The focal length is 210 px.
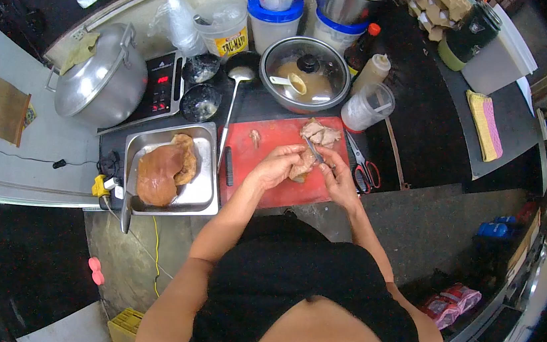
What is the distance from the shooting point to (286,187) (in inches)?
23.93

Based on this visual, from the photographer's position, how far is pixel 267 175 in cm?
37.8

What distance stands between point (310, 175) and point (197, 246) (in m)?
0.401

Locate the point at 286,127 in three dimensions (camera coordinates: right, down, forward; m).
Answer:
(0.041, -0.132, 0.620)

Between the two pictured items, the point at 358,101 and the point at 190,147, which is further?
the point at 190,147

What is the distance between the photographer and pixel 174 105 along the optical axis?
0.581 meters

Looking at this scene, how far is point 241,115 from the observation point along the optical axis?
63.2 centimetres

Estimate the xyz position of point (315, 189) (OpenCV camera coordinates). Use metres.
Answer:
(0.124, 0.056, 0.595)

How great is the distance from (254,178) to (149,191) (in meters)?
0.337

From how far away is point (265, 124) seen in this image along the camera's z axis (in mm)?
614

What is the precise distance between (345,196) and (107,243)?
1.922m

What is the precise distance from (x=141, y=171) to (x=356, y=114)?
2.086 ft

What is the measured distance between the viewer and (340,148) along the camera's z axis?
0.610 meters

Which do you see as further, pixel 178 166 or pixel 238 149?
pixel 238 149

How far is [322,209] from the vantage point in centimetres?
130.7

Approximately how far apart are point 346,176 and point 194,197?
43.5 cm

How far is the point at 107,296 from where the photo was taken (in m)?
1.170

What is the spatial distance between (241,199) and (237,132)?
29.1cm

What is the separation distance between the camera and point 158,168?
1.665ft

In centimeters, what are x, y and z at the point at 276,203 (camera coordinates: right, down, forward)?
(1.0, 9.2, 57.9)
